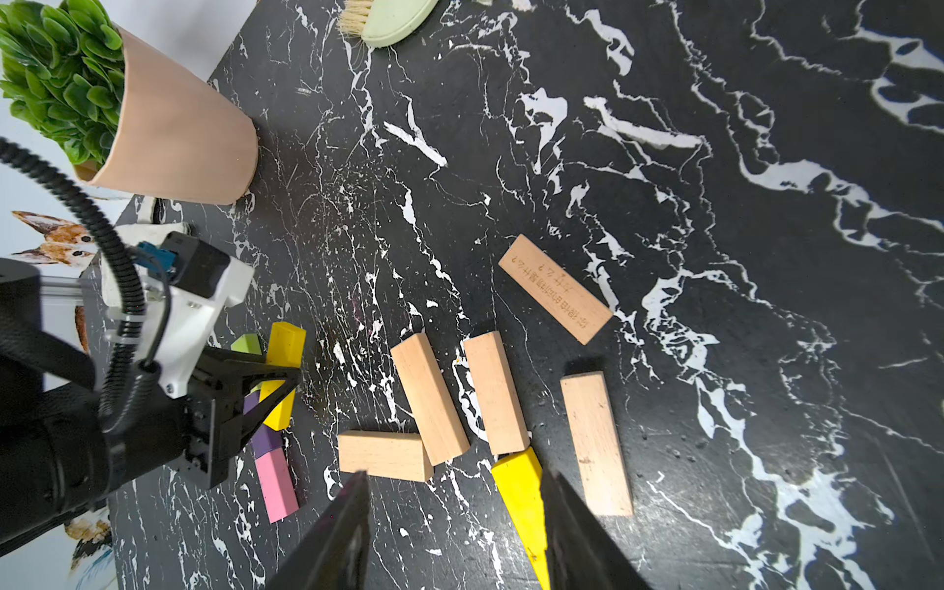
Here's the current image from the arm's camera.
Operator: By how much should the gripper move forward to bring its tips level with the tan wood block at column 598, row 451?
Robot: 0.075 m.
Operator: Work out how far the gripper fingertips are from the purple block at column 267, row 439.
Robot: 0.323 m.
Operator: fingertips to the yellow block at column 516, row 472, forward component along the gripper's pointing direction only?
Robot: 0.084 m.
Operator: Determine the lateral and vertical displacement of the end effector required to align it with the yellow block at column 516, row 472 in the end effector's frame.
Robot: 0.037 m right and 0.103 m down.
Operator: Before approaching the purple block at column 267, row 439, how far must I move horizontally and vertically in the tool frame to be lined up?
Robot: 0.198 m left and 0.183 m down.
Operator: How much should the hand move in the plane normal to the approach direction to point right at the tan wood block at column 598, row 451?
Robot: 0.081 m right and 0.075 m down.
